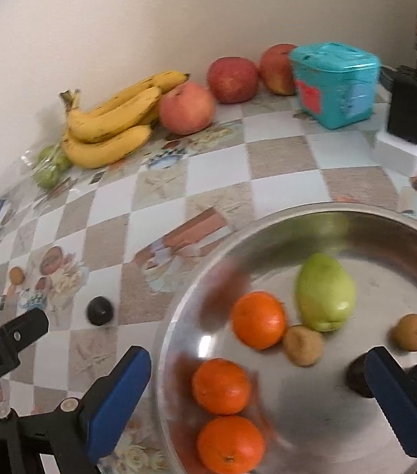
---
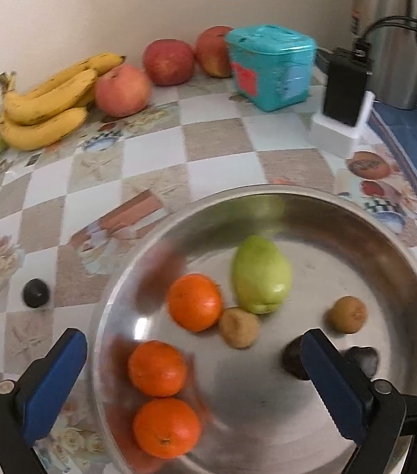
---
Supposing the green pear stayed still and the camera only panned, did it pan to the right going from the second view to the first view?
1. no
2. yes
1. no
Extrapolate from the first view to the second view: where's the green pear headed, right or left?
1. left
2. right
1. left
